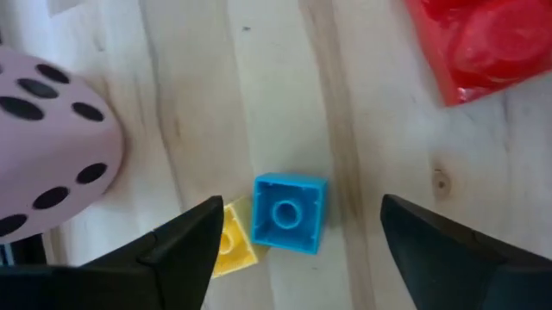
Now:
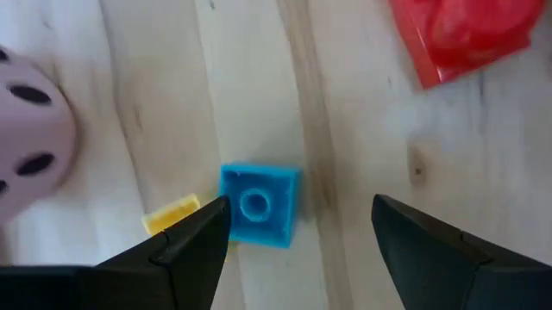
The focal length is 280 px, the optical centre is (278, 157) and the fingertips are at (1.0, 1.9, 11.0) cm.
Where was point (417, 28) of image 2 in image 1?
[440, 52]
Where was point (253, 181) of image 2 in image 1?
[284, 191]
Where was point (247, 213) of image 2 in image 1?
[278, 222]
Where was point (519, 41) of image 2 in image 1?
[543, 65]
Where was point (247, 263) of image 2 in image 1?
[276, 267]
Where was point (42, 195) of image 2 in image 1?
[94, 199]
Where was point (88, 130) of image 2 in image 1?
[133, 141]
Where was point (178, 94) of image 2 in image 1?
[215, 109]
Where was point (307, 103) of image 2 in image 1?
[333, 118]
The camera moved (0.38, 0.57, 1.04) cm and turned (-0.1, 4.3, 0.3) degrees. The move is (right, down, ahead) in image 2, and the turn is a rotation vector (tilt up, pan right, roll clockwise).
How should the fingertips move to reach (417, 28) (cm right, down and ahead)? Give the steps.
Match in image 1: (440, 52)
Lens distortion: small
Without the rotation = (440, 52) rotated by (0.1, -4.3, -0.3) degrees = (413, 55)
Disparity in y = 55 - 28 = 27 px
Pixels from centre = 55 - 157 = -102 px
Depth = (focal length × move down - pixels from centre × move ahead) / disparity = (280 × 0.57 - (-102) × 1.04) / 27 = (159.6 - (-106.08)) / 27 = 265.68 / 27 = 9.8 cm
Right of the camera = (x - centre x) × depth / focal length = (417 - 278) × 9.8 / 280 = 4.9 cm
Down from the camera = (y - centre y) × depth / focal length = (28 - 157) × 9.8 / 280 = -4.5 cm
Offset = (right, down, depth) - fingertips = (4.9, -4.5, 9.8) - (1.0, 1.9, 11.0) = (3.9, -6.4, -1.2) cm
Is that point where the fingertips would close? no
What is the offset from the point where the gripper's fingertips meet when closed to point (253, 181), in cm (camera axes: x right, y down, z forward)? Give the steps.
Match in image 1: (284, 191)
Lens distortion: small
Without the rotation = (284, 191) rotated by (0.1, -4.3, -0.3) degrees = (263, 191)
Disparity in x = 263 - 253 = 10 px
Pixels from centre = 263 - 278 = -15 px
Depth = (focal length × move right - pixels from centre × move ahead) / disparity = (280 × 0.38 - (-15) × 1.04) / 10 = (106.4 - (-15.6)) / 10 = 122 / 10 = 12.2 cm
Right of the camera = (x - centre x) × depth / focal length = (253 - 278) × 12.2 / 280 = -1.1 cm
Down from the camera = (y - centre y) × depth / focal length = (181 - 157) × 12.2 / 280 = 1.0 cm
Offset = (right, down, depth) - fingertips = (-1.1, 1.0, 12.2) - (1.0, 1.9, 11.0) = (-2.1, -0.9, 1.2) cm
Is that point where the fingertips would close? maybe
